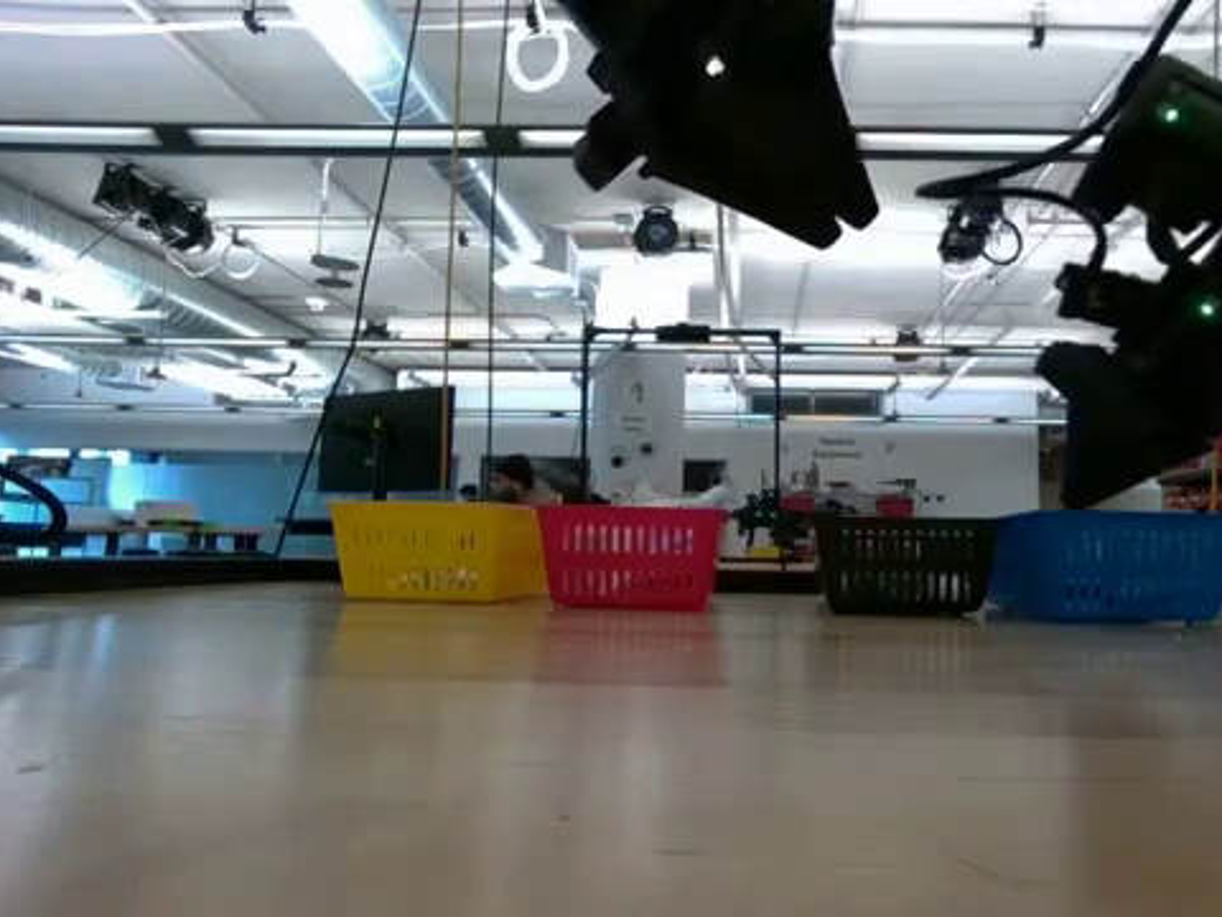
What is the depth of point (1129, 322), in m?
0.44
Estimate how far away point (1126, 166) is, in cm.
39.5
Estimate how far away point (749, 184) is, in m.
0.32
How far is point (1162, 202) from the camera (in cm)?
39.9
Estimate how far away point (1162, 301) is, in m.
0.43
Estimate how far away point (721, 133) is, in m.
0.31
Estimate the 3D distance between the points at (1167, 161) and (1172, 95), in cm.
3.0
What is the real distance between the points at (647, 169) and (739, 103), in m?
0.07
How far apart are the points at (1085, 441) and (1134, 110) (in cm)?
17.5
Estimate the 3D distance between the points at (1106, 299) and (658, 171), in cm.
26.1
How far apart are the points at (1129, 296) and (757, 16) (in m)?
0.29
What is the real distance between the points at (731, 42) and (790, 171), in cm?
4.5
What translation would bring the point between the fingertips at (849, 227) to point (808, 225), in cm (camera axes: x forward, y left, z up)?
0.8, 1.5, 0.3
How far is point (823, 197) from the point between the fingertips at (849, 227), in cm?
2.6
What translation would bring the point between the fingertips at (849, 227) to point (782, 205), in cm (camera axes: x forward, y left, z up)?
0.5, 2.5, 1.0
